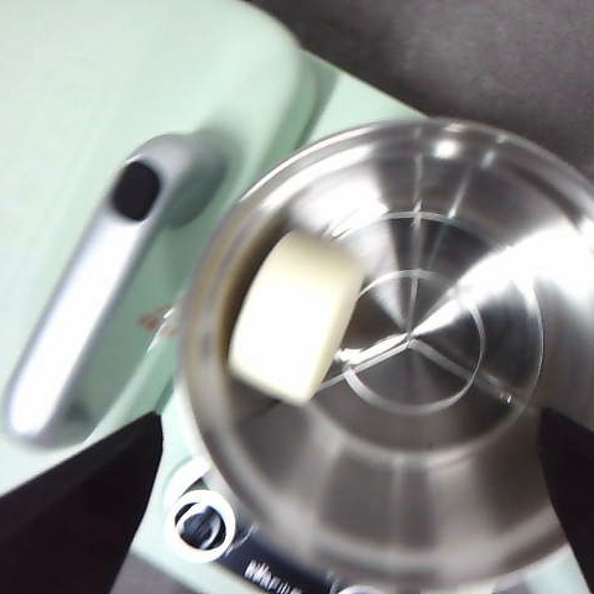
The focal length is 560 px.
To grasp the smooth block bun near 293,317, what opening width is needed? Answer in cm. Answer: roughly 3.7 cm
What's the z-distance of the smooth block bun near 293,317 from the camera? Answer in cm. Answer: roughly 19.0 cm
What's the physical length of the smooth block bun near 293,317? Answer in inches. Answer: roughly 2.4 in
